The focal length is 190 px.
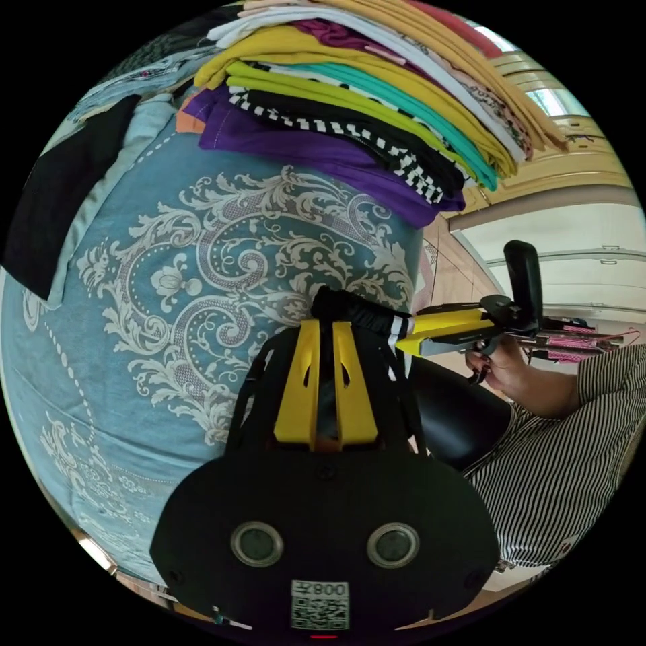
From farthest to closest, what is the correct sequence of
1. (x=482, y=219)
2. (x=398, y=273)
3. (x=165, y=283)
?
1. (x=482, y=219)
2. (x=398, y=273)
3. (x=165, y=283)

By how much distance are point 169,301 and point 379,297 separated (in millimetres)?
338

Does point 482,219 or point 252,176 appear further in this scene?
point 482,219

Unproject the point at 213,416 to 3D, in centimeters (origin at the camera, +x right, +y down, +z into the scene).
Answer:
(-17.3, 13.1, 24.0)

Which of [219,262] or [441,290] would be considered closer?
[219,262]

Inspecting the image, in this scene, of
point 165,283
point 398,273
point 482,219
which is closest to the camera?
point 165,283

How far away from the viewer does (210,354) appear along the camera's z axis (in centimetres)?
23.5

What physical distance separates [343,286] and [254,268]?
0.467ft

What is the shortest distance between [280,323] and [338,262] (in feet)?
0.445

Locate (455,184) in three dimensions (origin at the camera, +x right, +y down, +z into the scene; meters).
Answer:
(0.221, -0.250, 0.222)

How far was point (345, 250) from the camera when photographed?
0.988 feet

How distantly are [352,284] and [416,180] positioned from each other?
222 millimetres

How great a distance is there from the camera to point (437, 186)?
9.34 inches

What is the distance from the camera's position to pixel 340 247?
0.297 meters

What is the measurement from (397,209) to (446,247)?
69.69 inches

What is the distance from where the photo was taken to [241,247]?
0.238m

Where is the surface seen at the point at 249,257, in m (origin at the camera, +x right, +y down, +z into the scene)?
(-0.111, -0.103, 0.245)

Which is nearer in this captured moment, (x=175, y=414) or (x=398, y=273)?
(x=175, y=414)

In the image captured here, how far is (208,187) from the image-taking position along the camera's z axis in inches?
8.00

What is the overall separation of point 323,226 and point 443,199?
236 mm

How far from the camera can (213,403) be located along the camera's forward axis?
0.239 m

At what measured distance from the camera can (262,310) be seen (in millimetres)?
260

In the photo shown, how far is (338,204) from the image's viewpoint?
0.290 meters
